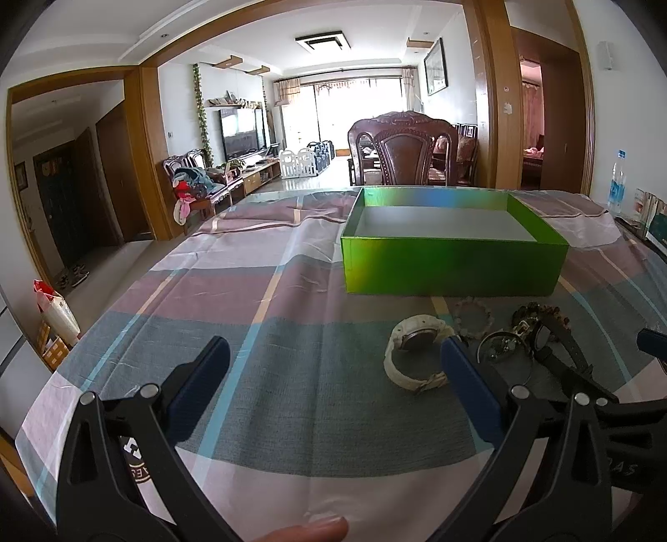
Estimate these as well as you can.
Which one is deeper in the image, pixel <367, 466> or pixel <268, 123>?
(A) pixel <268, 123>
(B) pixel <367, 466>
Answer: A
Which is farther away in this picture, pixel <397, 204> or pixel <234, 407>?
(A) pixel <234, 407>
(B) pixel <397, 204>
Answer: B
Is pixel <417, 55> nearer to the camera than pixel <383, 104>, or the other way round?
(A) pixel <383, 104>
(B) pixel <417, 55>
Answer: B
Can you tell how far pixel <331, 82> is from the camera?
(A) 4.63m
(B) 8.79m
Answer: A
